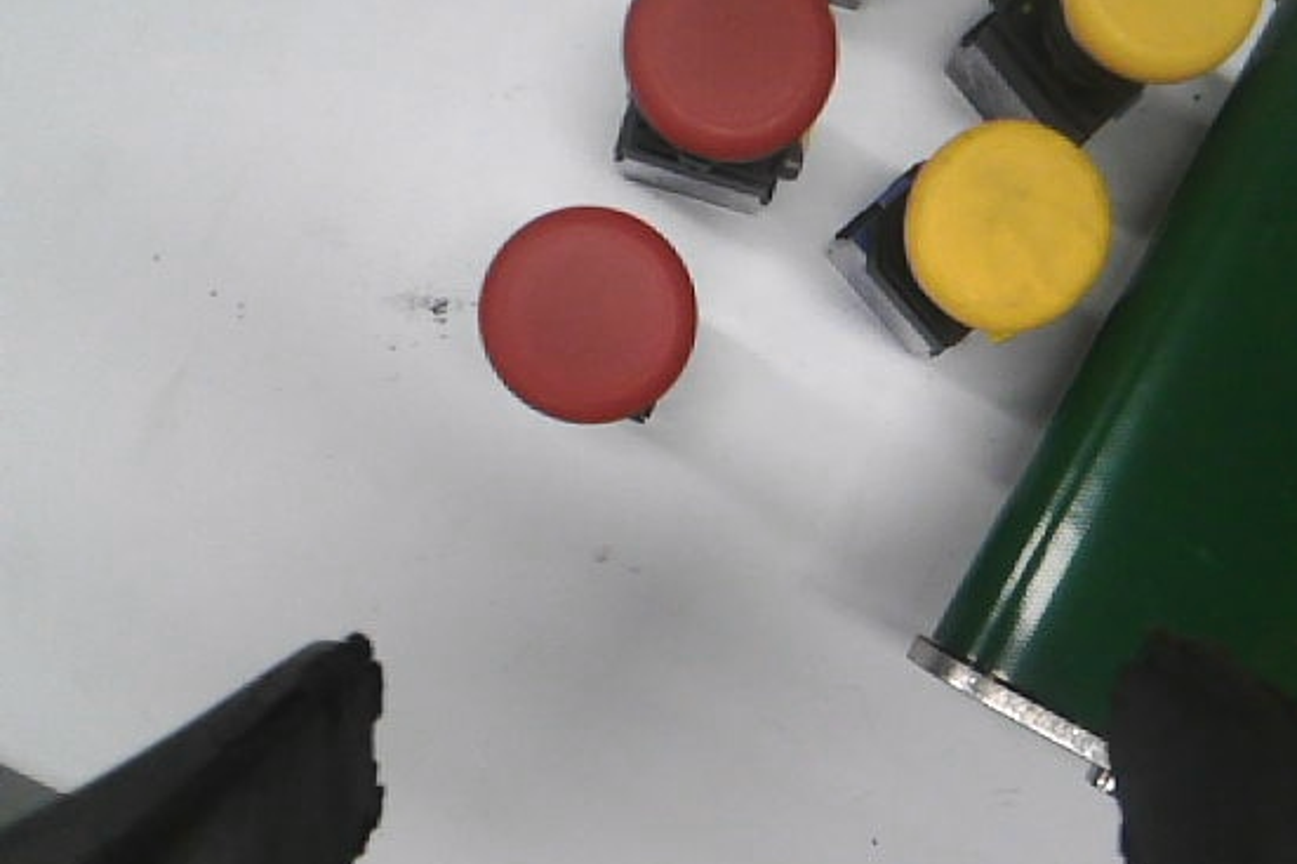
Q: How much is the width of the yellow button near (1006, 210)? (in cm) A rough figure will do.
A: 4
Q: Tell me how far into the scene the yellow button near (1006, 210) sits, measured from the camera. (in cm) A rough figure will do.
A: 21
